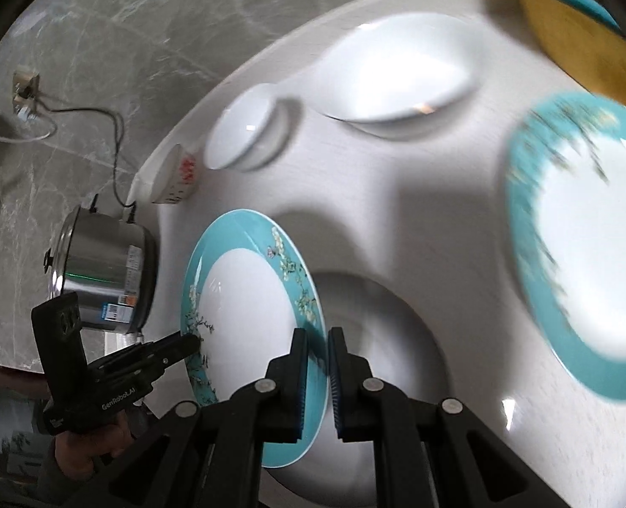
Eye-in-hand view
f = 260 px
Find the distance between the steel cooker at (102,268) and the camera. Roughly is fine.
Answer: Approximately 0.37 meters.
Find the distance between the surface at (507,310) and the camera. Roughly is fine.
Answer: Approximately 0.14 meters.
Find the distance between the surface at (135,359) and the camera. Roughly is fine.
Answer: Approximately 0.18 meters.
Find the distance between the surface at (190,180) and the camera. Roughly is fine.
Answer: Approximately 0.41 meters.
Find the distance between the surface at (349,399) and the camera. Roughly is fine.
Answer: Approximately 0.07 meters.
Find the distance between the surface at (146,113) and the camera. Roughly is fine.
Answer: Approximately 0.42 meters.
